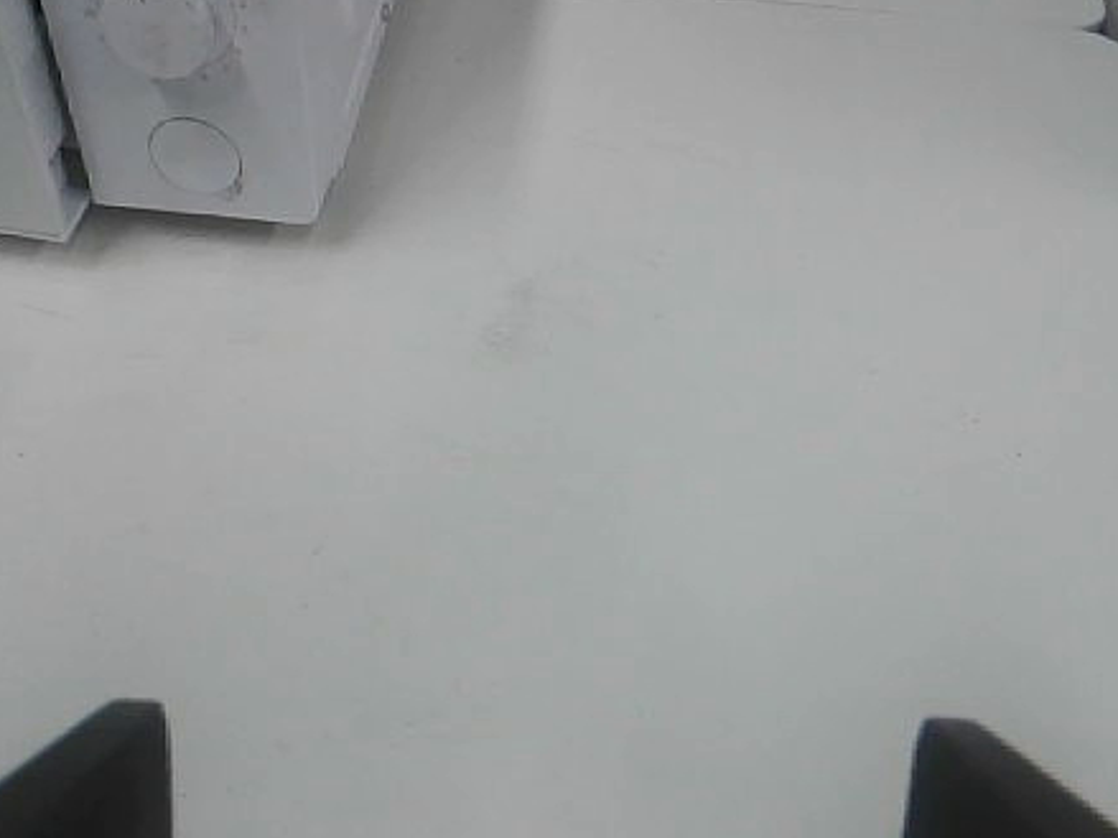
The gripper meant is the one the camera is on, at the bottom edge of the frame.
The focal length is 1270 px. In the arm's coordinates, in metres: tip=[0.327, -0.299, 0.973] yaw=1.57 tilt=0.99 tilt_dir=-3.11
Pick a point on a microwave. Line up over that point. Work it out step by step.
Microwave: pixel (220, 59)
Spot straight below the gripper: below the picture
Gap right in the picture ~ -0.123 m
Gap up in the picture ~ 0.348 m
Picture right, in the arm's axes = (cos(yaw), sin(yaw)) = (cos(1.57), sin(1.57)) = (0.001, 1.000)
Picture up, in the arm's axes = (-sin(yaw), cos(yaw)) = (-1.000, 0.001)
Move = gap right * picture right + gap up * picture up = -0.123 * (0.001, 1.000) + 0.348 * (-1.000, 0.001) = (-0.348, -0.123) m
Target = tip + move = (0.327, -0.299) + (-0.348, -0.123) = (-0.021, -0.422) m
Length of the move = sqrt((-0.348)**2 + (-0.123)**2) = 0.369 m
Lined up before the move (within 0.02 m)? 0.369 >= 0.02, so no
